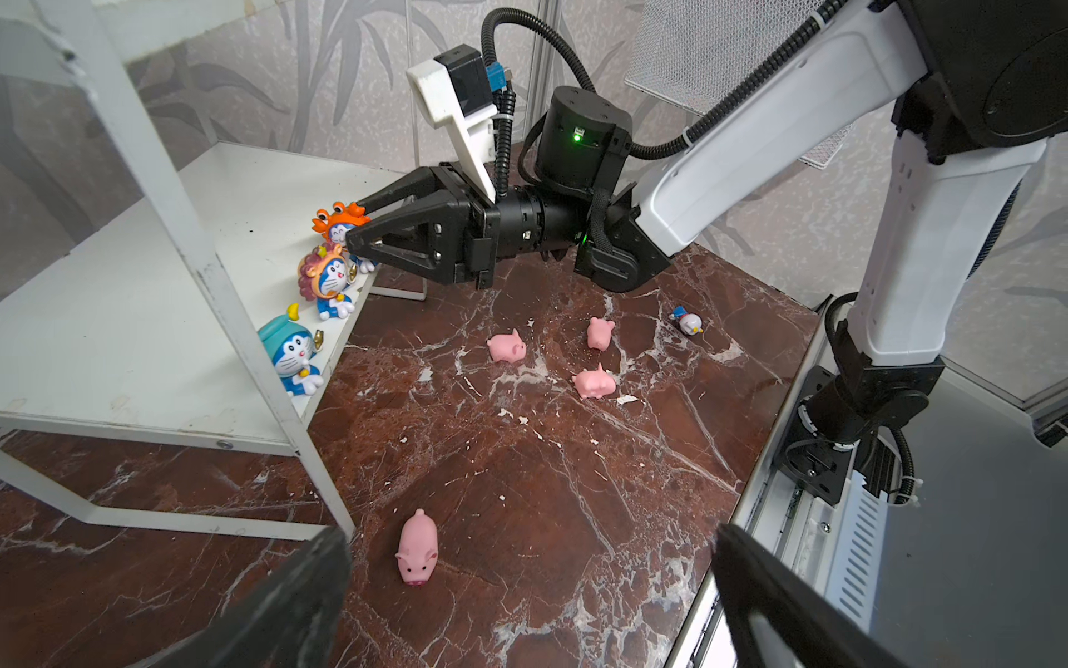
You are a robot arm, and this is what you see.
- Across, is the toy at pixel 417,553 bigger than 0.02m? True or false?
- True
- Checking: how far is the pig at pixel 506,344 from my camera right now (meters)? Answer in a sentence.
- Its depth is about 0.459m.
